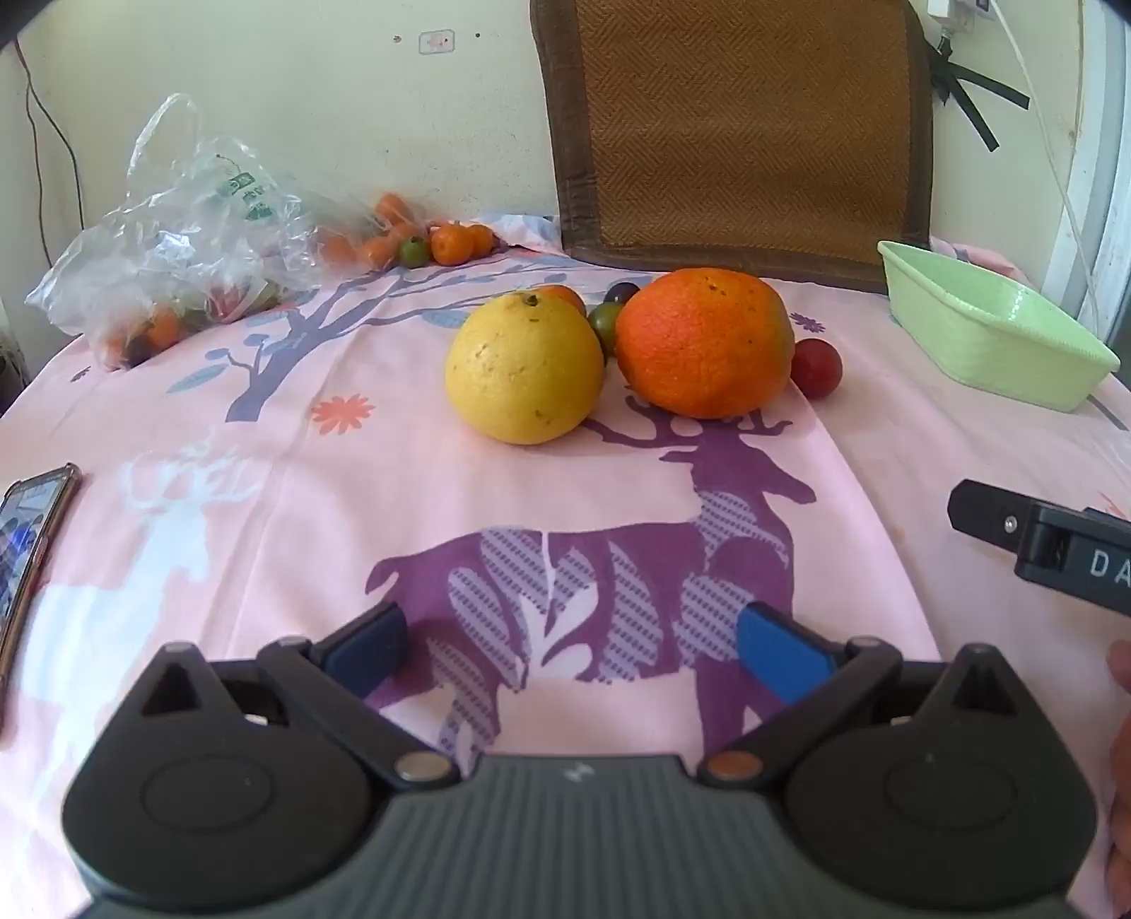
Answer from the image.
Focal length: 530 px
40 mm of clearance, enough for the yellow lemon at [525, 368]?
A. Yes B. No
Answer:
B.
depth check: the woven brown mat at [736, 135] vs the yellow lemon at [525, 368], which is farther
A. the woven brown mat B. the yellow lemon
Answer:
A.
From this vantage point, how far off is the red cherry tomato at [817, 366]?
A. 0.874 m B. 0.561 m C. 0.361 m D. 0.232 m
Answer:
D.
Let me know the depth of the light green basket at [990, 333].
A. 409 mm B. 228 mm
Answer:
B.
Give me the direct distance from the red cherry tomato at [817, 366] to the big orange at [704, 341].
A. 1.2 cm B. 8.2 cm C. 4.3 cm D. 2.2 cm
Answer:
B.
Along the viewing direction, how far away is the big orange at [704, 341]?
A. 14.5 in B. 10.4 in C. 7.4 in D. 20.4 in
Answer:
C.
